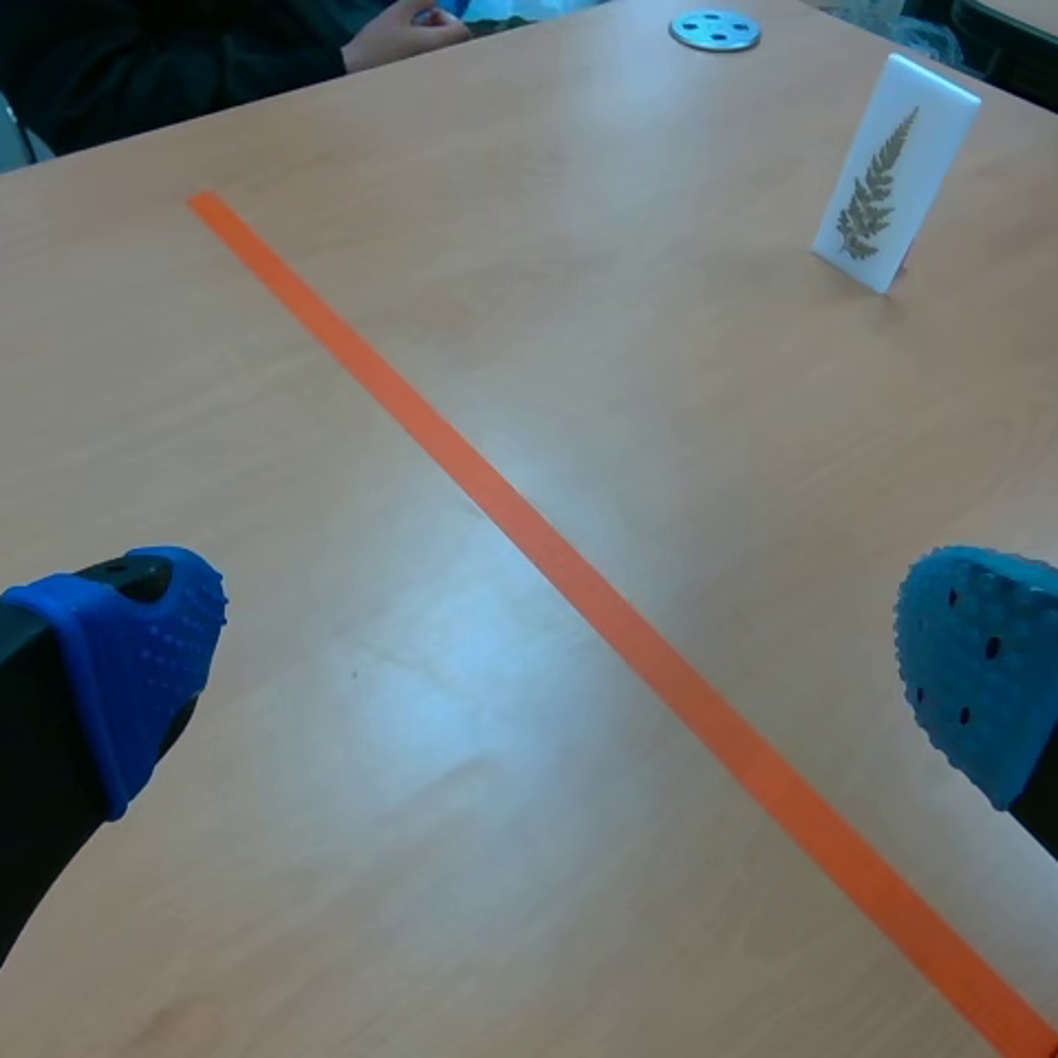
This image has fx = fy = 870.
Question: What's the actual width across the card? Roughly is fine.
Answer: 55mm

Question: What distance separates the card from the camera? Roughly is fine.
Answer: 469mm

